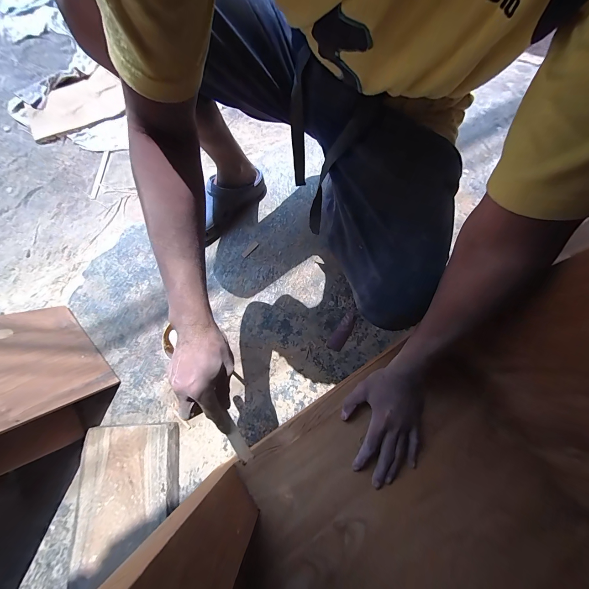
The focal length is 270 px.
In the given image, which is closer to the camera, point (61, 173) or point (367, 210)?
point (367, 210)

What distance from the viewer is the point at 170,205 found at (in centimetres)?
33.1

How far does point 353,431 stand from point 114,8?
1.874 ft

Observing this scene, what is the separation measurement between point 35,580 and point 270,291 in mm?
716

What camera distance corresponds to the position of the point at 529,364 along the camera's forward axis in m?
0.353

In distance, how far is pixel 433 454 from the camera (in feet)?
1.480

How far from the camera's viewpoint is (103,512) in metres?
0.531

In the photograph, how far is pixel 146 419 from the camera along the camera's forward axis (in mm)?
601

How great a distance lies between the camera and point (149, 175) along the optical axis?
318 millimetres

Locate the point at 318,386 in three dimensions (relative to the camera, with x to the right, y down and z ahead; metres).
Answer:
(0.055, 0.207, 0.615)

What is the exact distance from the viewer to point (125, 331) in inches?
25.82

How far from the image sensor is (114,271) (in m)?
0.704

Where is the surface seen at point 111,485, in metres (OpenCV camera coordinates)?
(-0.365, 0.380, 0.546)

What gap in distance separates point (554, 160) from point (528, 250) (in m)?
0.088

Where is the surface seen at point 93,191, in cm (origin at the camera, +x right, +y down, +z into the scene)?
(-65.3, -33.6, 89.0)

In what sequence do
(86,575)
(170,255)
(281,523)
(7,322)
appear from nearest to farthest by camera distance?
1. (170,255)
2. (281,523)
3. (86,575)
4. (7,322)

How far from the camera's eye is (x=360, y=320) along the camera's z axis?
65.6 centimetres

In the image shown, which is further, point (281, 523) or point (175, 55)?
point (281, 523)

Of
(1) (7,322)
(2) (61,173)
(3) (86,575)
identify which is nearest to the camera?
(3) (86,575)

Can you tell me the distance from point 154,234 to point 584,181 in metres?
0.405

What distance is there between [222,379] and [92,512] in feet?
1.442

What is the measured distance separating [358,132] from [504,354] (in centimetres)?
37.7

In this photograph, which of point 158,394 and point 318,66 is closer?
point 318,66
